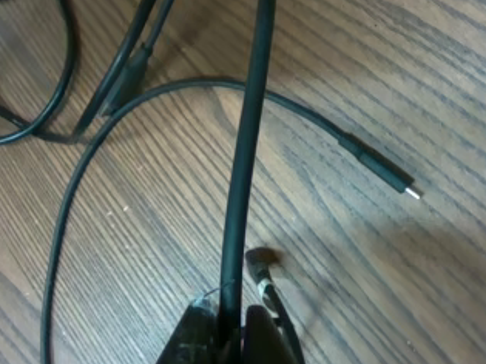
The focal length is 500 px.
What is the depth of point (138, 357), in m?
0.255
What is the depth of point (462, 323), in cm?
19.9
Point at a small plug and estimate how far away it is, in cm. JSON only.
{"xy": [369, 156], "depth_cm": 21.1}
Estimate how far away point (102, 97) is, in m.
0.271
